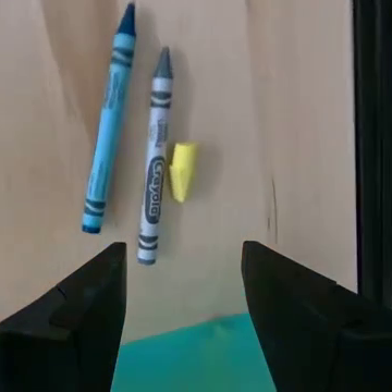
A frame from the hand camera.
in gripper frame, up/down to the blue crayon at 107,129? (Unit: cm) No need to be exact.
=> Up: 3 cm
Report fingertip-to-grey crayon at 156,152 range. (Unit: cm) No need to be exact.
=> 6 cm
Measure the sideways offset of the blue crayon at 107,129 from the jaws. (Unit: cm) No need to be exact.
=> Left: 3 cm
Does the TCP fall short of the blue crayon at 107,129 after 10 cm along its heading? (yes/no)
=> No
